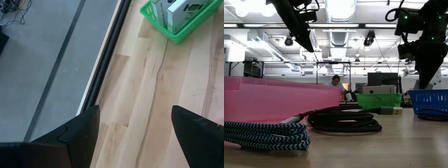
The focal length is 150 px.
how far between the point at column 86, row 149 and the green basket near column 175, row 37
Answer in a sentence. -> Taking depth into account, the point at column 86, row 149 and the green basket near column 175, row 37 are 0.28 metres apart.
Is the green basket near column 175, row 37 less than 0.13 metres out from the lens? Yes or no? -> no
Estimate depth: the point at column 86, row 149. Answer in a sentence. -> Looking through the camera, the point at column 86, row 149 is about 0.08 metres away.
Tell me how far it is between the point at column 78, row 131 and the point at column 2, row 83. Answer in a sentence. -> The distance from the point at column 78, row 131 to the point at column 2, row 83 is 2.44 metres.
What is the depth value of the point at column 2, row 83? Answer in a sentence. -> The distance from the camera to the point at column 2, row 83 comes out to 2.05 metres.
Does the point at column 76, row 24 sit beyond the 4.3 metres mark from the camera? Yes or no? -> no
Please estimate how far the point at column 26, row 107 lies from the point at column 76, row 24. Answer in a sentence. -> The point at column 26, row 107 and the point at column 76, row 24 are 1.12 metres apart.
